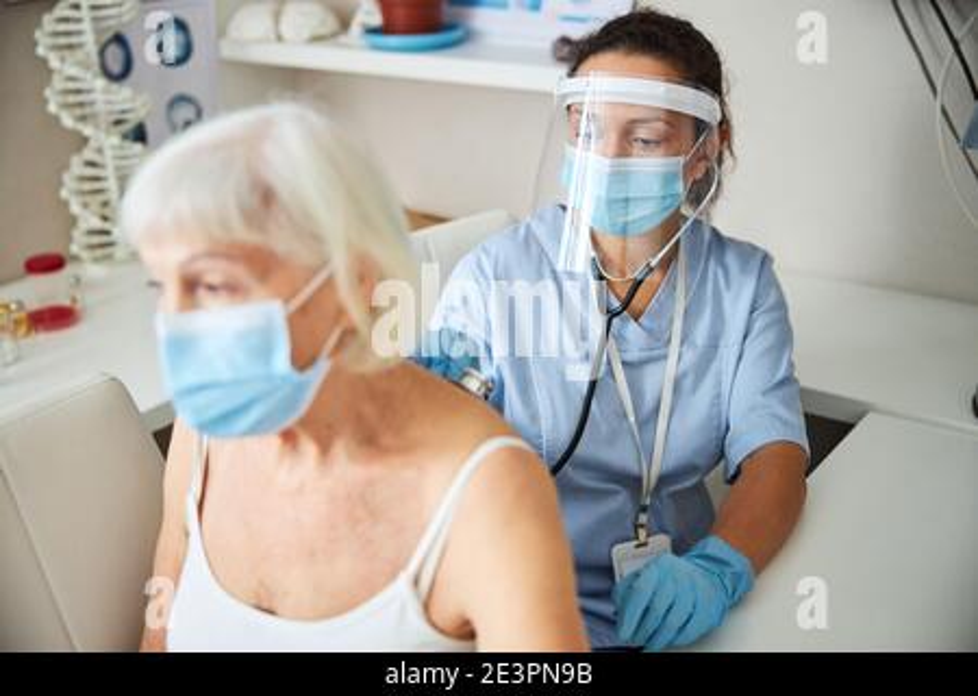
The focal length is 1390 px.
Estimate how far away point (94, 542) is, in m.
1.288
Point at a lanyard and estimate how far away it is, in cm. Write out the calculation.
Position in the image: (663, 401)
Edge pixels: (640, 542), (681, 244)
Apparent size = √((681 − 640)² + (542 − 244)²) = 301 px
True size ≈ 30.5 cm
Distance from the camera = focal length × true size / apparent size = 1390 × 30.5 / 301 = 140.8 cm
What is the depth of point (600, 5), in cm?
192.7
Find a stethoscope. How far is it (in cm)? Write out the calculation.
Position in the image: (613, 316)
Edge pixels: (550, 473), (713, 164)
Apparent size = √((713 − 550)² + (473 − 164)²) = 349 px
True size ≈ 36.4 cm
Distance from the camera = focal length × true size / apparent size = 1390 × 36.4 / 349 = 145.0 cm
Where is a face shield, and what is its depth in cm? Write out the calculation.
Position in the image: (627, 168)
Edge pixels: (592, 272), (657, 81)
Apparent size = √((657 − 592)² + (272 − 81)²) = 202 px
True size ≈ 20.4 cm
Distance from the camera = focal length × true size / apparent size = 1390 × 20.4 / 202 = 140.4 cm
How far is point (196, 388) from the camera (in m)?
1.085
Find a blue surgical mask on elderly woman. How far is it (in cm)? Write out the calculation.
Position in the image: (240, 366)
Edge pixels: (164, 375), (329, 357)
Apparent size = √((329 − 164)² + (375 − 357)²) = 166 px
True size ≈ 12.8 cm
Distance from the camera = focal length × true size / apparent size = 1390 × 12.8 / 166 = 107.2 cm
